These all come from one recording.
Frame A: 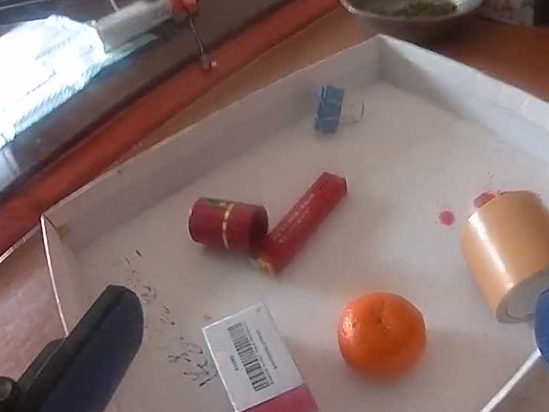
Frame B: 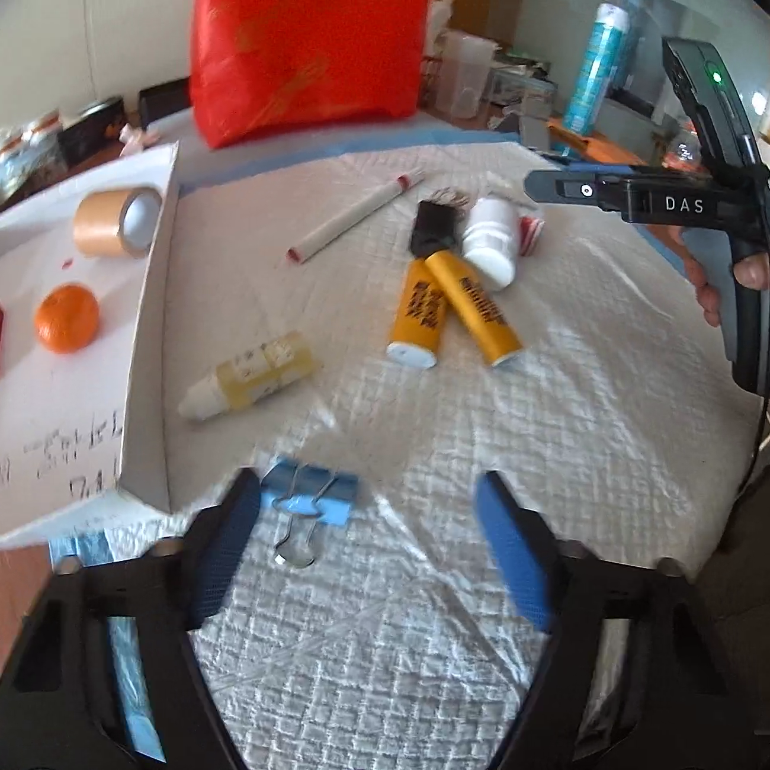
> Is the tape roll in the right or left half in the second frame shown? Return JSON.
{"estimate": "left"}
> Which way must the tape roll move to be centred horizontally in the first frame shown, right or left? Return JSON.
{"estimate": "left"}
